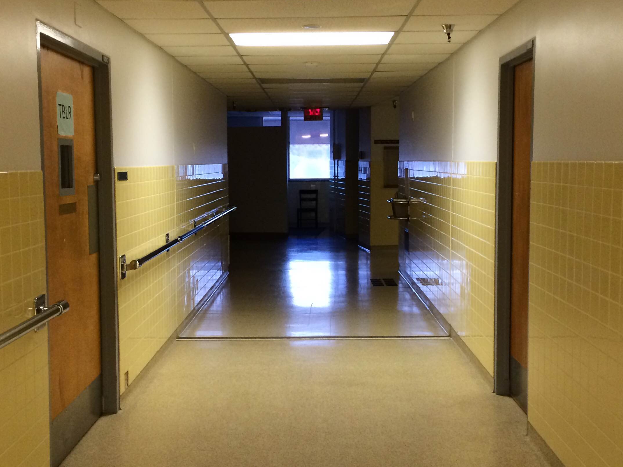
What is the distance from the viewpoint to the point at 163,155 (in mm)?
6135

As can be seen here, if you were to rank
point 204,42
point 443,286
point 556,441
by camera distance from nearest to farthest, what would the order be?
point 556,441 → point 204,42 → point 443,286

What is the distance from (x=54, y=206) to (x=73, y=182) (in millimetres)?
308

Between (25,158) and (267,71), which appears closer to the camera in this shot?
(25,158)

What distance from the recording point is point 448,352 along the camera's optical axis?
618cm

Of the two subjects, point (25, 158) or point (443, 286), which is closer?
point (25, 158)

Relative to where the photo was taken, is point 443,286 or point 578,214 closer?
point 578,214

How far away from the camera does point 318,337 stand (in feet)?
21.9

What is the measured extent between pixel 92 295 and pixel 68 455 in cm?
96

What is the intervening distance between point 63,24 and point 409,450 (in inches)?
117

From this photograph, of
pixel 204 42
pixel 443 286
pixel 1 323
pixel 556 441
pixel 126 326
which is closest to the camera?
pixel 1 323

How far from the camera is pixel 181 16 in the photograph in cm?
469

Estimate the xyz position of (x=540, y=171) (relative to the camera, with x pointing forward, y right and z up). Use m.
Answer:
(3.98, 1.26, 0.34)

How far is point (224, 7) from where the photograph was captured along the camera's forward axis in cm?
448

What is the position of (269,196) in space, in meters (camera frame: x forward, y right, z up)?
(15.65, -0.92, 0.79)

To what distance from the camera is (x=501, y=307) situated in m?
5.07

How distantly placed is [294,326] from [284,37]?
284 centimetres

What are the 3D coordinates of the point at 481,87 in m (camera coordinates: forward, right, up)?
(5.47, 1.28, 1.10)

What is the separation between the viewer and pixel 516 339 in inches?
196

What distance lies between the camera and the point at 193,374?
5.54 m

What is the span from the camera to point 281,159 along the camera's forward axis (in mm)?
15513

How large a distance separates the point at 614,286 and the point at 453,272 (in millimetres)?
3593

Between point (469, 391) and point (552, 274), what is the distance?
5.32ft
